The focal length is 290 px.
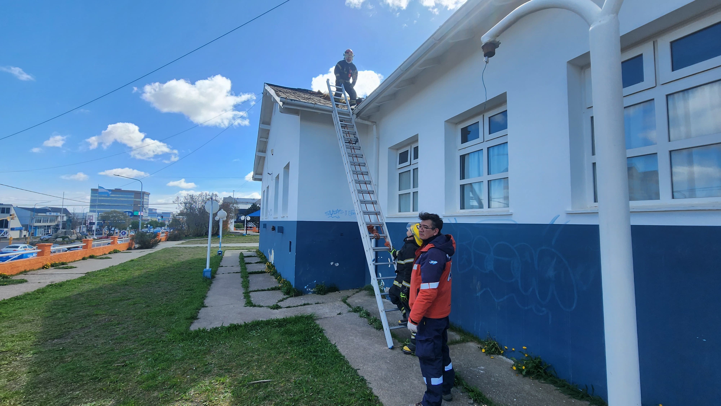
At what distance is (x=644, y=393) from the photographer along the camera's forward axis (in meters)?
2.45

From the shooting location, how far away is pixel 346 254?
7.30 meters

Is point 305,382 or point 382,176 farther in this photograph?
point 382,176

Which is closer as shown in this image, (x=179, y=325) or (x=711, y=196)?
(x=711, y=196)

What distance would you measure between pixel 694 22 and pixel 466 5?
7.28ft

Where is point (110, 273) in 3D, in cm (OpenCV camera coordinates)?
(-894, 253, 1034)

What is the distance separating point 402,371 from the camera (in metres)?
3.36

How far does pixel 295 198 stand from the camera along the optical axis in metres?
7.23

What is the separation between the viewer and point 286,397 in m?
2.89

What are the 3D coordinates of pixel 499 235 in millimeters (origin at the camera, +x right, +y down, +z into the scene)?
(1824, 421, 3787)

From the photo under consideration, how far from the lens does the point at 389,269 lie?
252 inches

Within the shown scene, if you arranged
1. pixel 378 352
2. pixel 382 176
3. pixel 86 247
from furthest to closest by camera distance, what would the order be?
pixel 86 247 > pixel 382 176 > pixel 378 352

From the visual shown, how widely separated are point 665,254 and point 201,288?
346 inches

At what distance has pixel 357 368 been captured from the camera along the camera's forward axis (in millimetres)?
3424

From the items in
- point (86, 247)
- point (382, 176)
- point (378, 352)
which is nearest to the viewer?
point (378, 352)

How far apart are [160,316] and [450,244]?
5.59 metres

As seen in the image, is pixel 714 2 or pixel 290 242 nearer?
pixel 714 2

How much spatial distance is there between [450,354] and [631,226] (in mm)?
2460

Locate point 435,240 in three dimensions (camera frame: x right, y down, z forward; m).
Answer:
(0.72, 0.36, 2.78)

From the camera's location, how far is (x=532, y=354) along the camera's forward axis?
3.33 metres

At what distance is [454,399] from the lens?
2834 mm

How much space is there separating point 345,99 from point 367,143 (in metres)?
1.29

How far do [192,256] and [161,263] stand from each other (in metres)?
2.87
